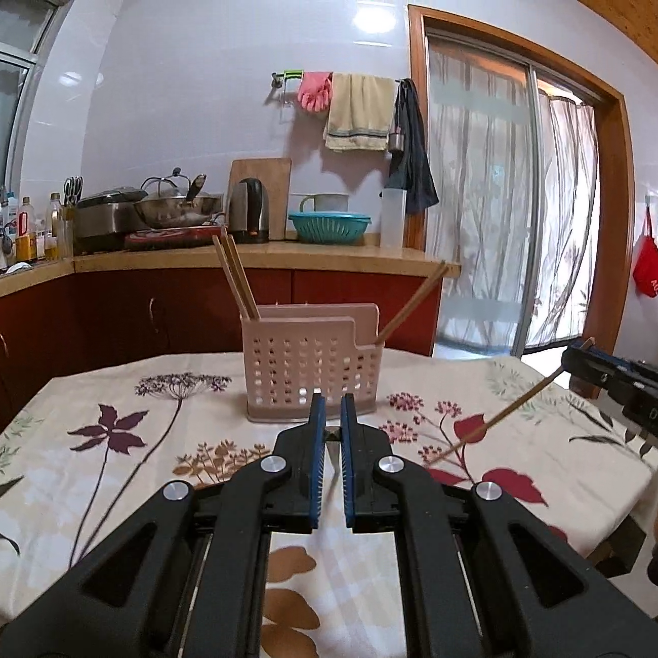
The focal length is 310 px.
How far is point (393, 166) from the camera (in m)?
1.105
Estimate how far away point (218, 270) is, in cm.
72.8
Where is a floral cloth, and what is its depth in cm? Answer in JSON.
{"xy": [93, 446], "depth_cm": 28.7}
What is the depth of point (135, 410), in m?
0.378
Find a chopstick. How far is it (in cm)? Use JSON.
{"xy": [419, 295], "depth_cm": 37.3}
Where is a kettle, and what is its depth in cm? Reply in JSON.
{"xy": [247, 218], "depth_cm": 95.0}
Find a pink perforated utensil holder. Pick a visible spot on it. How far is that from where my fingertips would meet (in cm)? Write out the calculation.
Where the fingertips would meet: pixel (332, 408), depth ≈ 13.1 cm
Pink perforated utensil holder: pixel (301, 350), depth ≈ 37.2 cm
Ahead = object depth - fingertip depth = 37.2 - 13.1 = 24.1 cm
Right of the fingertips ≈ -3.8 cm
Down from the fingertips ≈ -0.6 cm
Straight-line distance = √(ahead² + right² + down²) = √(24.1² + (-3.8)² + (-0.6)²) = 24.4 cm
